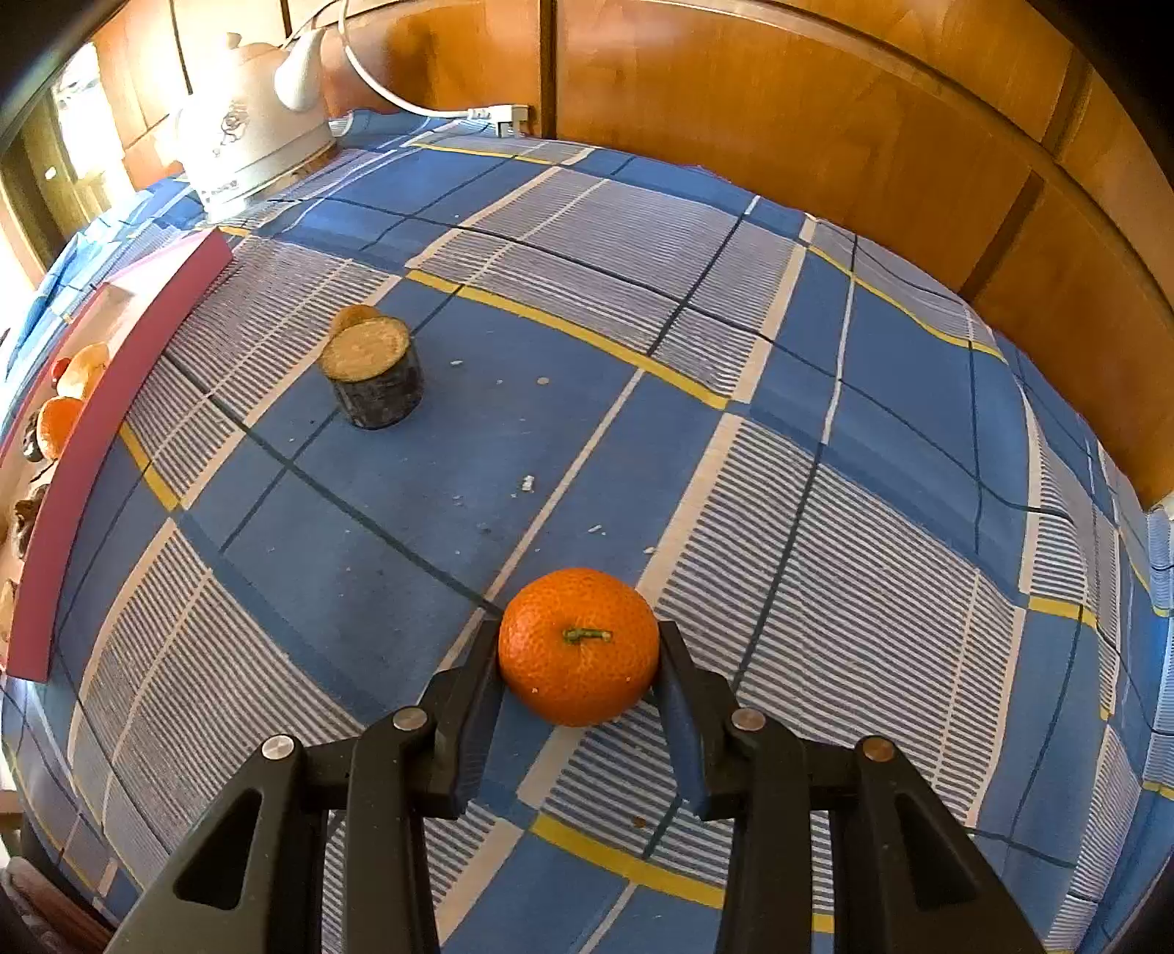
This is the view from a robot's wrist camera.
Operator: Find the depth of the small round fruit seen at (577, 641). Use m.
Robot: 0.095 m, roughly.
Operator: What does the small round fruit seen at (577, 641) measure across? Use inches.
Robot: Something like 1.4 in.
